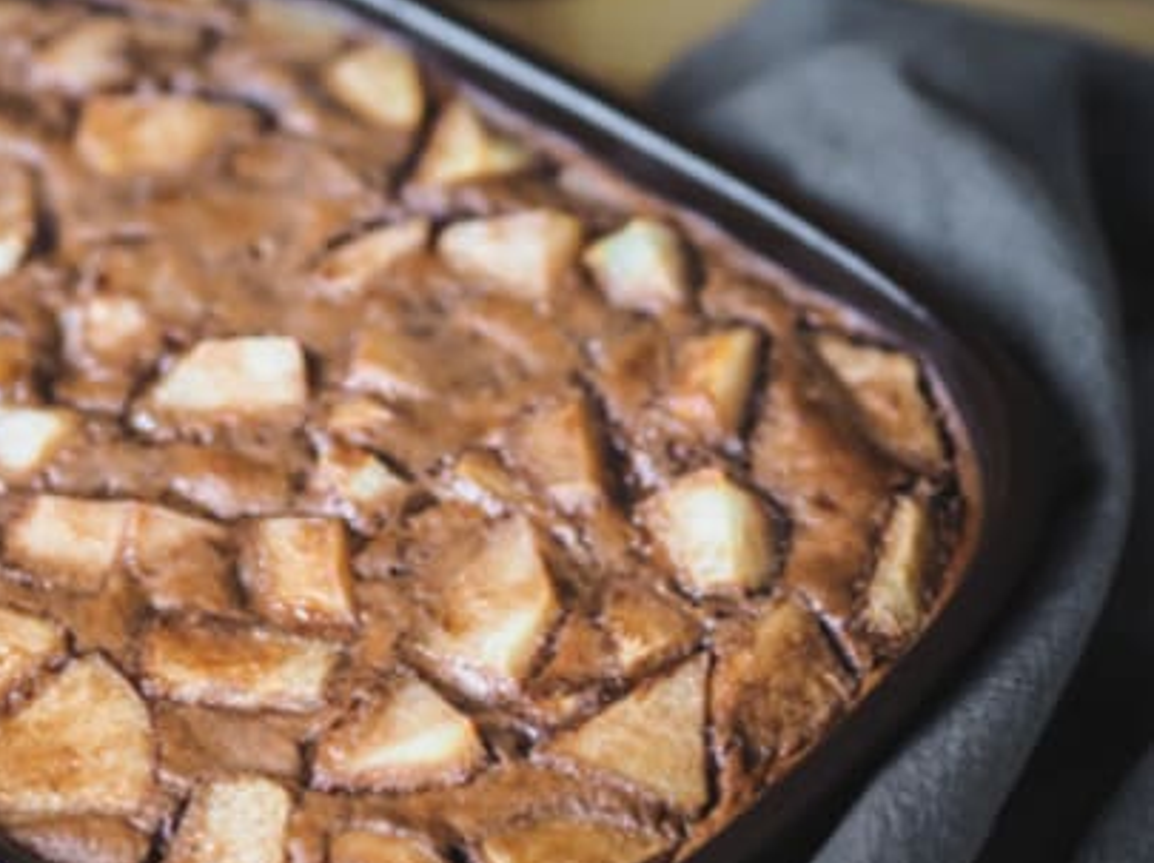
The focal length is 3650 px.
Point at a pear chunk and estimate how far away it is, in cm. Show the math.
Pixel: (235, 667)
Opposite edges: (143, 659), (329, 676)
Size in pixels = sqrt((329 - 143)**2 + (676 - 659)**2) = 187 px
True size ~ 2.9 cm
Distance = focal length * true size / size in pixels = 3650 * 2.9 / 187 = 56.6 cm
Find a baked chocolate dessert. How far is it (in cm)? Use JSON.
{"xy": [169, 422], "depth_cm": 60.2}
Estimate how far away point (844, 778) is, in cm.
54.0
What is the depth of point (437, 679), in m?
0.564
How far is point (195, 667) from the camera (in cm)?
56.3
